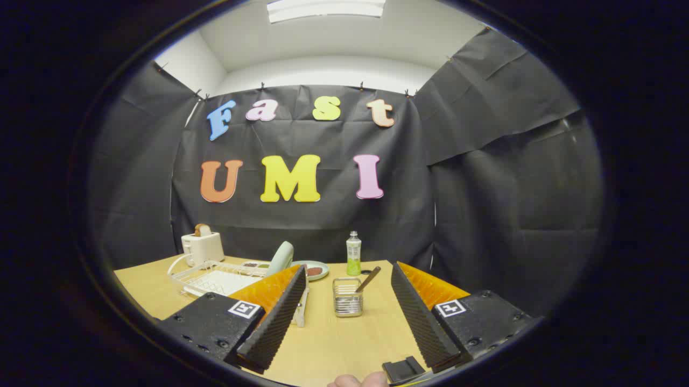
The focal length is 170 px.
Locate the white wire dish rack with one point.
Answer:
(212, 279)

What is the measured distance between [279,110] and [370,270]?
1.27 m

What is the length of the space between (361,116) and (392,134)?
0.27 meters

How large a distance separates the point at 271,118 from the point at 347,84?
2.361ft

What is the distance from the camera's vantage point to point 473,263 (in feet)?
2.10

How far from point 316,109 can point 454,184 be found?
1.05m

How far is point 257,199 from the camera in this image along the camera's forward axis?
3.007ft

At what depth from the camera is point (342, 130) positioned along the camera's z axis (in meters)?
1.07

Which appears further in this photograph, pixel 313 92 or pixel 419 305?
pixel 313 92

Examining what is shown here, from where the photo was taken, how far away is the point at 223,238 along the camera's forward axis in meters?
0.83

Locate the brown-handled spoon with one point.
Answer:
[367, 279]

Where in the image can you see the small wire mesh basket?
[347,304]

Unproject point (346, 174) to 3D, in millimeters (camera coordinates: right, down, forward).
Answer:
(-18, -161, 1016)

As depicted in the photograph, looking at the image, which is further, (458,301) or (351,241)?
(351,241)

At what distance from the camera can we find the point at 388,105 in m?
1.13

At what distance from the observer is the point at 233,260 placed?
0.69 m

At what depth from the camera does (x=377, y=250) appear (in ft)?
3.20

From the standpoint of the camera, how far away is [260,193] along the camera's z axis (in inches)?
36.44

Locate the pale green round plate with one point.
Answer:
(281, 258)

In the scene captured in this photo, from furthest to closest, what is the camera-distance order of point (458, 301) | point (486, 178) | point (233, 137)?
1. point (233, 137)
2. point (486, 178)
3. point (458, 301)

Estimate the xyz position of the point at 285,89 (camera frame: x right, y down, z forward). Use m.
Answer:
(-0.504, -0.985, 1.033)
